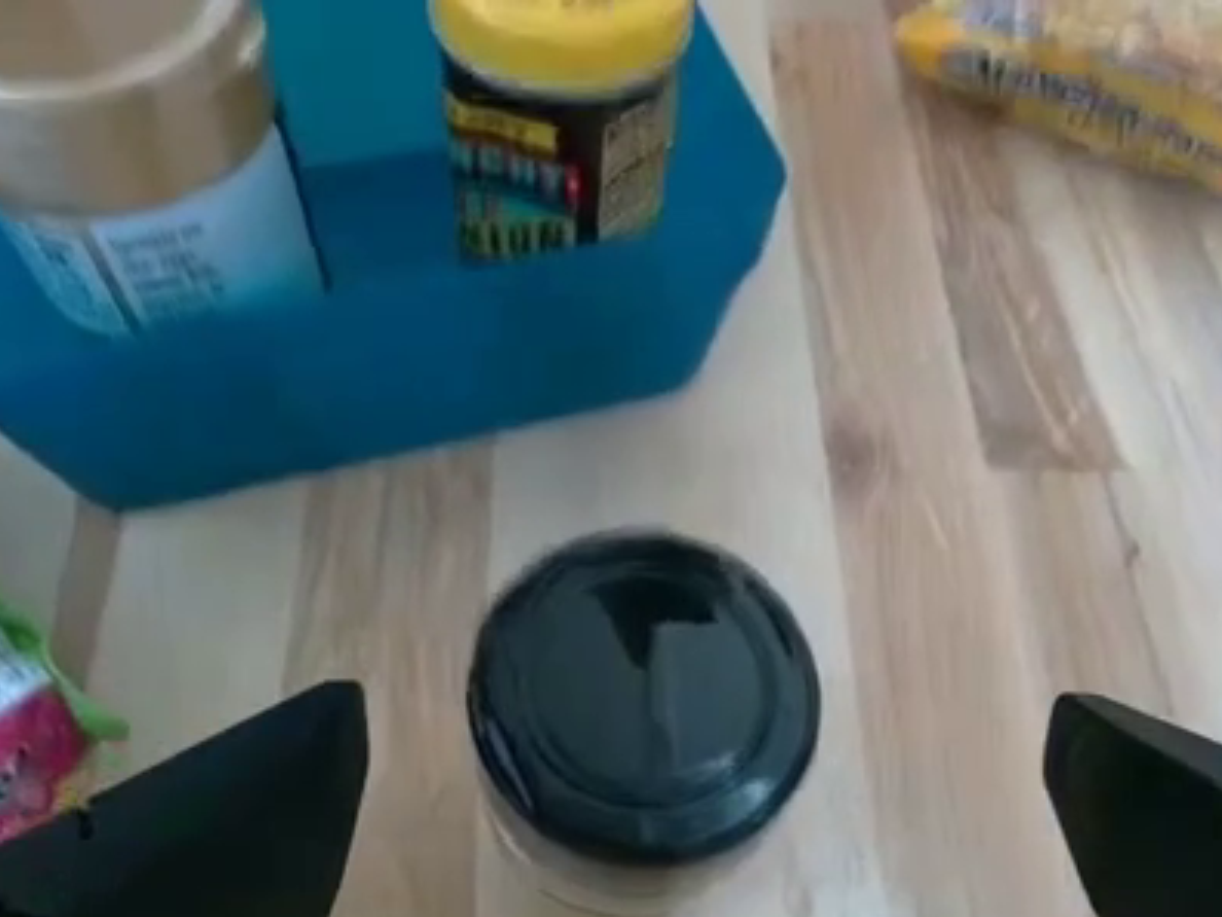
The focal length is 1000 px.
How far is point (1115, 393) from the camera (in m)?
0.283
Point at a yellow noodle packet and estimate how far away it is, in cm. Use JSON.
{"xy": [1198, 87], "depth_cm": 28.9}
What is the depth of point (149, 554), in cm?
24.3
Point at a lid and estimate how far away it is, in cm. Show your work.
Position in the image: (643, 677)
Edges: (470, 699), (819, 699)
Size in the image = 819 - 470 = 349 px
Physical size ≈ 4.3 cm
Depth = focal length × physical size / size in the image = 1000 × 4.3 / 349 = 12.3 cm
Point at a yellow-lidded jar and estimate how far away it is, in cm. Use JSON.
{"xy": [553, 63], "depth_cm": 17.7}
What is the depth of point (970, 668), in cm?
24.1
